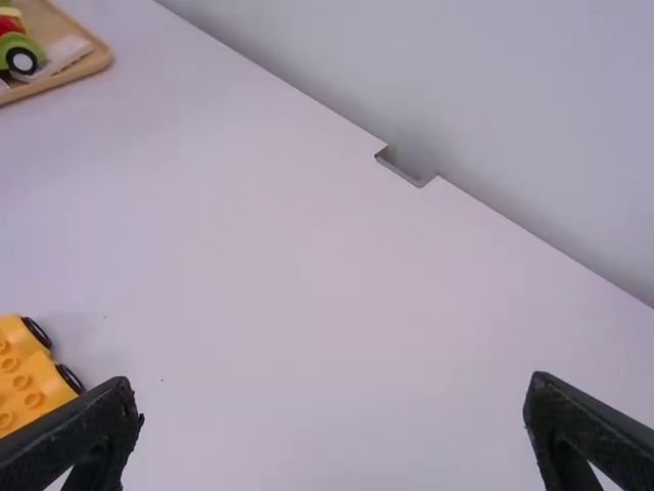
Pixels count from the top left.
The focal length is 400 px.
Prompt: Please determine how far apart point (192, 394) and point (409, 397) are. Give it in inches. Tell me briefly.
Response: It comes to 5.8 in.

Prompt: Which is nearer to the camera, would you say: point (230, 125) or point (192, 394)? Tell me briefly.
Response: Point (192, 394) is nearer.

Prompt: Need depth of point (409, 397) from the camera. Give it in inches. Tell me briefly.
Response: 10.9 in or so.

Prompt: Does the gap between the lens and point (417, 230) exceed 30 in?
Response: no

Prompt: Is it more than 10 in from the camera to point (328, 80)?
Response: yes

Prompt: How far back from the lens is point (4, 285) (inches)? Tell me briefly.
Response: Depth: 12.0 in.

Prompt: Let me know the depth of point (613, 381). Give it in inches. Tell me briefly.
Response: That's 11.6 in.

